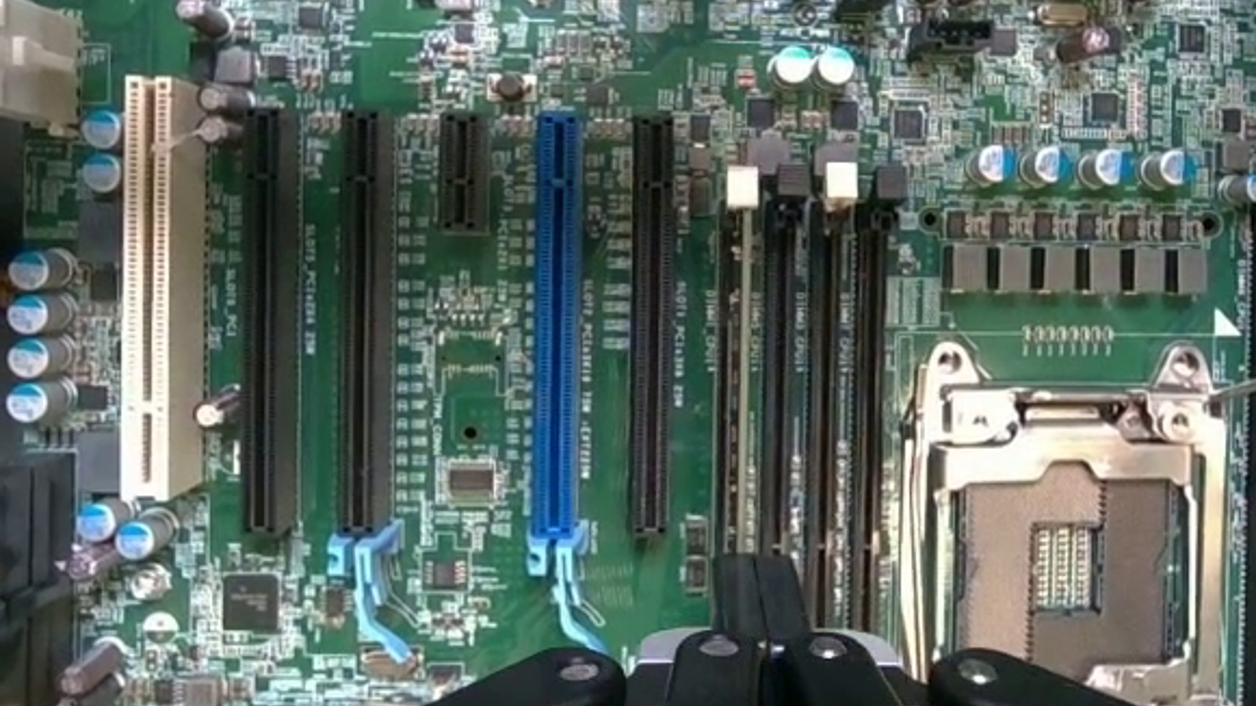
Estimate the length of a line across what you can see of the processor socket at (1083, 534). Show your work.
True span: about 7.7 cm
Edge pixels: (903, 531), (1224, 537)
Span in pixels = sqrt((1224 - 903)^2 + (537 - 531)^2) = 321 px
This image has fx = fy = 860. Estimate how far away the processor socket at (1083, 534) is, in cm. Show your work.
Depth = focal length * true span / span in pixels = 860 * 7.7 / 321 = 20.6 cm
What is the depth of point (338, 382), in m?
0.18
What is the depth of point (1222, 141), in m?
0.20
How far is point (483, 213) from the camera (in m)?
0.18
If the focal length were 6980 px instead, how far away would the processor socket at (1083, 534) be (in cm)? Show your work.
Depth = focal length * true span / span in pixels = 6980 * 7.7 / 321 = 167.4 cm
